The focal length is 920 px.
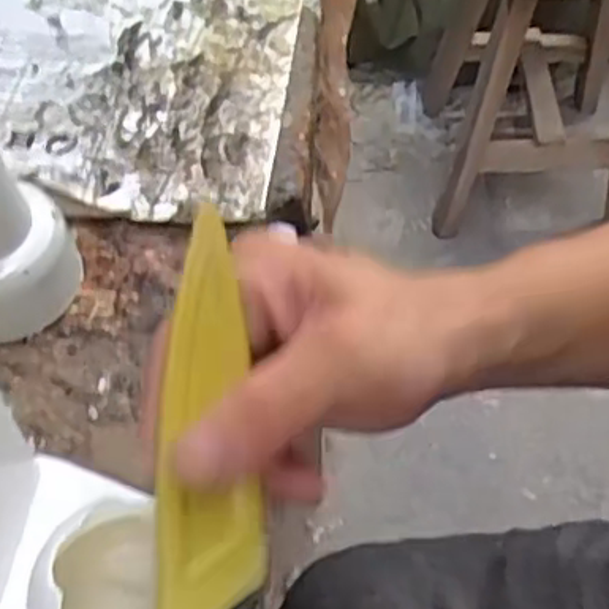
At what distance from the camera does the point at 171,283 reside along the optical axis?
0.433 meters

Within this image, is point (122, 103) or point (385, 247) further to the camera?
point (385, 247)

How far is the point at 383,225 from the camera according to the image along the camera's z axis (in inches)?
55.11

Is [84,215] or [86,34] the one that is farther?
[86,34]

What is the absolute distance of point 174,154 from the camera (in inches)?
18.78

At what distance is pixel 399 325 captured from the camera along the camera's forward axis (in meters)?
0.275

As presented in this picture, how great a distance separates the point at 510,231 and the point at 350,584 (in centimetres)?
92.7

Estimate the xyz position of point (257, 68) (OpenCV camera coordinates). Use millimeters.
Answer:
(-26, -131, 519)

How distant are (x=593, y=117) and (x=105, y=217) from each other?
1158 millimetres

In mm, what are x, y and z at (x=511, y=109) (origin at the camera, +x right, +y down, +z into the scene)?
(336, -315, 1505)

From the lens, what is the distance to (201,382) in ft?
0.867

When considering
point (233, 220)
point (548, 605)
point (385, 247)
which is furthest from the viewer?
point (385, 247)

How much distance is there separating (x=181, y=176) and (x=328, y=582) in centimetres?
26.0

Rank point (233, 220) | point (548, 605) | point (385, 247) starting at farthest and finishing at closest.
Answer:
point (385, 247) > point (548, 605) > point (233, 220)

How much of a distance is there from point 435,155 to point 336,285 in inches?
49.16

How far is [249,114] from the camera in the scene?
494 mm

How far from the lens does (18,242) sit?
39.6 cm

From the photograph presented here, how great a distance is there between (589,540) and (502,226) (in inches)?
35.65

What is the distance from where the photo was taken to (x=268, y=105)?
0.498 metres

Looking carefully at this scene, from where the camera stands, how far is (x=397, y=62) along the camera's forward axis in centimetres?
151.2

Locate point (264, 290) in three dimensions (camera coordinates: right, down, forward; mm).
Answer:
(-12, -4, 276)

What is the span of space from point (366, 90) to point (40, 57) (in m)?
1.069

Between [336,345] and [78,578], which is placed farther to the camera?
[78,578]
